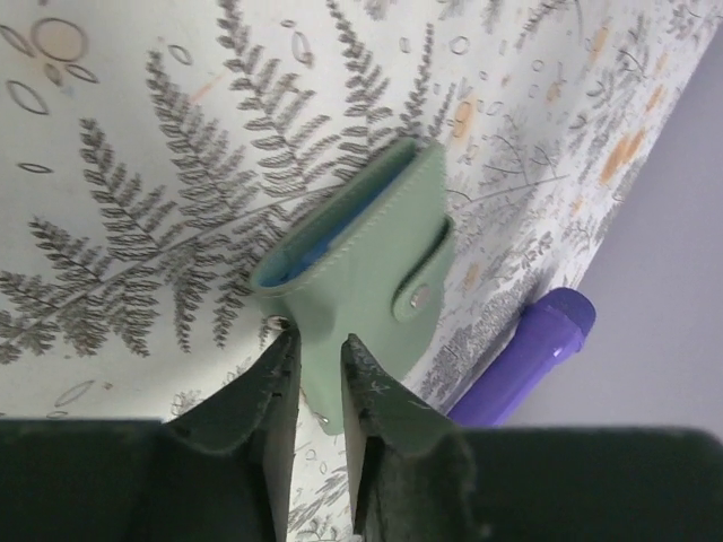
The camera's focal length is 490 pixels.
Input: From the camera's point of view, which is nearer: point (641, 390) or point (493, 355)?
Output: Comparing point (641, 390) with point (493, 355), the nearer to the camera is point (493, 355).
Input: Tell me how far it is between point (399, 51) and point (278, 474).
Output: Taking depth into account, point (399, 51) and point (278, 474) are 117 mm apart.
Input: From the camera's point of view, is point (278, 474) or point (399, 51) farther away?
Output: As for point (399, 51) and point (278, 474), the farther away is point (399, 51).
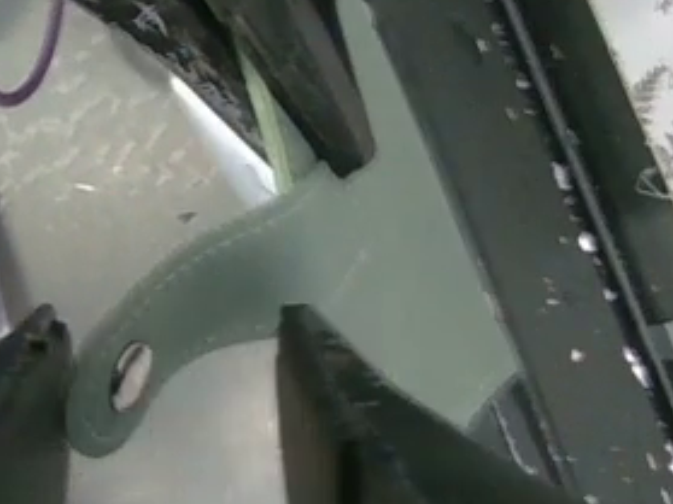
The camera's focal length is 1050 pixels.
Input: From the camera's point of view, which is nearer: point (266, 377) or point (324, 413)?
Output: Comparing point (266, 377) with point (324, 413), the nearer to the camera is point (324, 413).
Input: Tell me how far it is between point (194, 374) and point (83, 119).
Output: Taking depth into account, point (194, 374) and point (83, 119) are 145 mm apart.
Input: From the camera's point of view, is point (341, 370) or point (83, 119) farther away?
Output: As for point (83, 119) and point (341, 370), the farther away is point (83, 119).
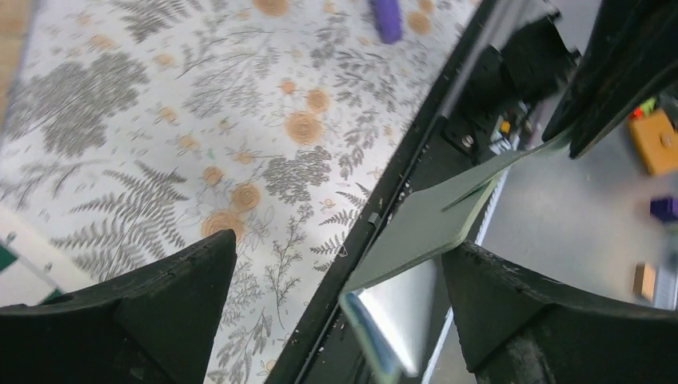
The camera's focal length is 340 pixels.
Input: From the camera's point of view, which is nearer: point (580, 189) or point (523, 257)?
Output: Comparing point (580, 189) with point (523, 257), the nearer to the camera is point (523, 257).
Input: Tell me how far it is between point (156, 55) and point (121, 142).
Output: Taking depth into account, point (156, 55) and point (121, 142) are 103 mm apart.
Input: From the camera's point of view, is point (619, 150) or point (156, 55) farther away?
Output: As for point (156, 55) and point (619, 150), the farther away is point (619, 150).
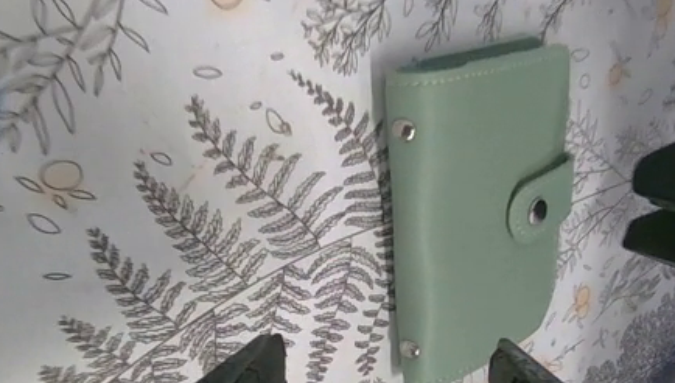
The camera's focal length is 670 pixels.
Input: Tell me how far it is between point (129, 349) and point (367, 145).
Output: Taking depth into account, point (129, 349) and point (367, 145) are 85 mm apart.
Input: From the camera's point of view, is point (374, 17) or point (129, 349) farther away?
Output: As for point (129, 349) and point (374, 17), the farther away is point (374, 17).
